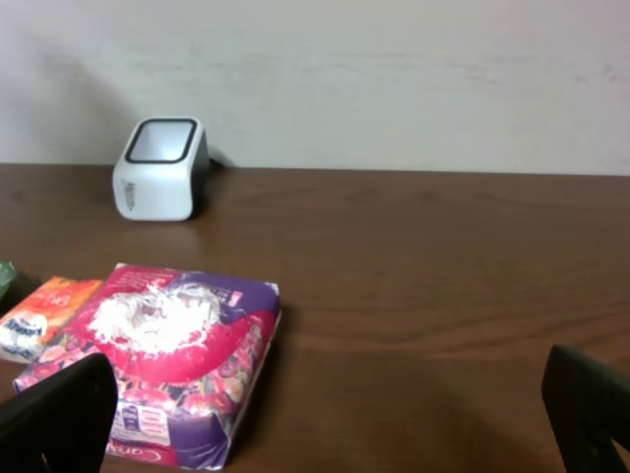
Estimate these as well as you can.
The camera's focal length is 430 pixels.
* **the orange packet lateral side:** left
